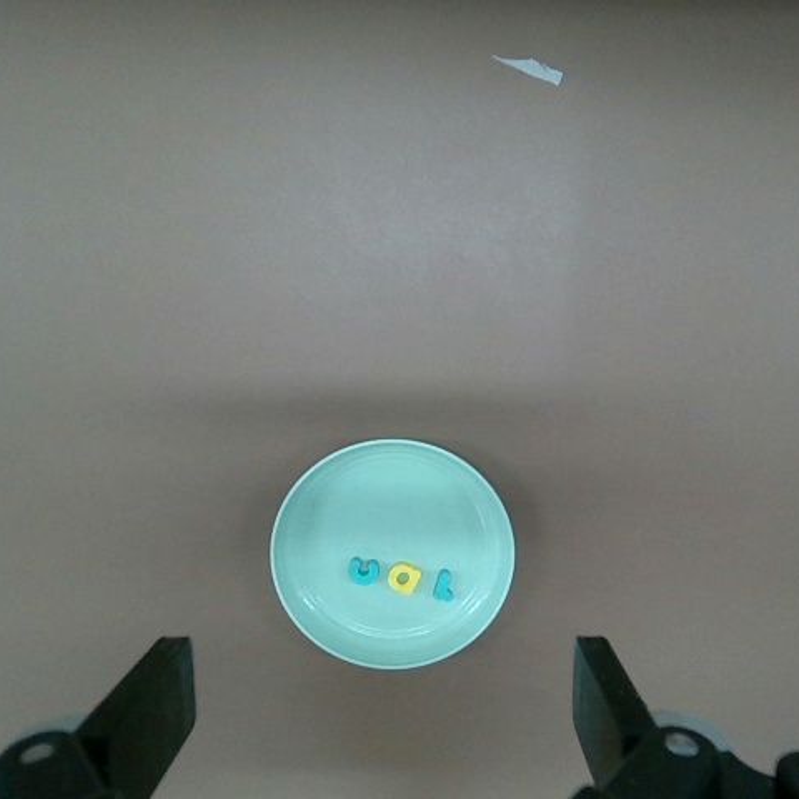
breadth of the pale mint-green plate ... 7.7 inches
